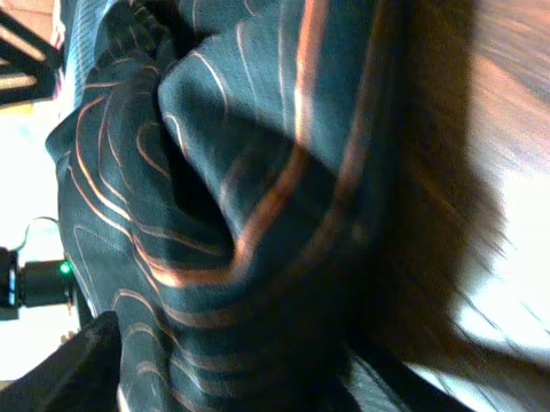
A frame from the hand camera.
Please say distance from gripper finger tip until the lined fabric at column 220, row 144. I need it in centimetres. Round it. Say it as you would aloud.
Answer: five centimetres
